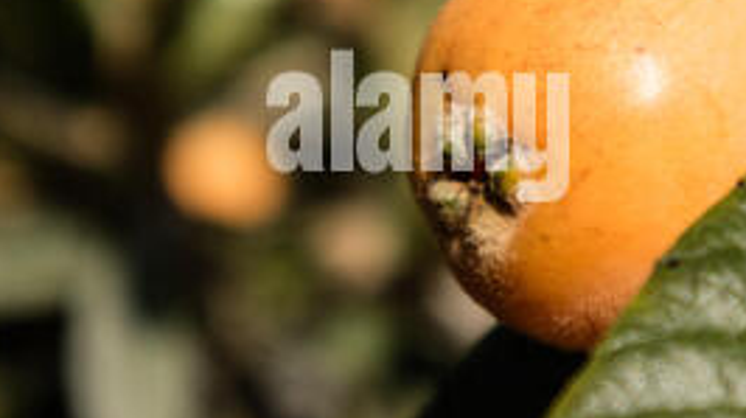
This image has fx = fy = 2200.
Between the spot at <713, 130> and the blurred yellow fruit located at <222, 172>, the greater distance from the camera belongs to the blurred yellow fruit located at <222, 172>.
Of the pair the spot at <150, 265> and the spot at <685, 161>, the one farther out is the spot at <150, 265>.
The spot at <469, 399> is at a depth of 12.4 inches.
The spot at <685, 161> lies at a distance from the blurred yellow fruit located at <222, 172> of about 14.8 inches.
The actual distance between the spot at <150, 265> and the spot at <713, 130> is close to 11.9 inches.
